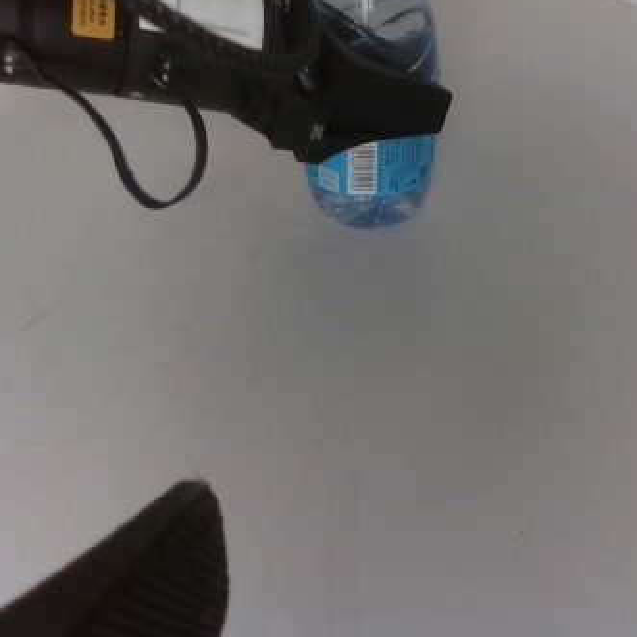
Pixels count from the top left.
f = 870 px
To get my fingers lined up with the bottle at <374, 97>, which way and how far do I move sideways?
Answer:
Left 1.5 in
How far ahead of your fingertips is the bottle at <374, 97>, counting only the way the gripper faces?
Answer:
Around 11.3 in
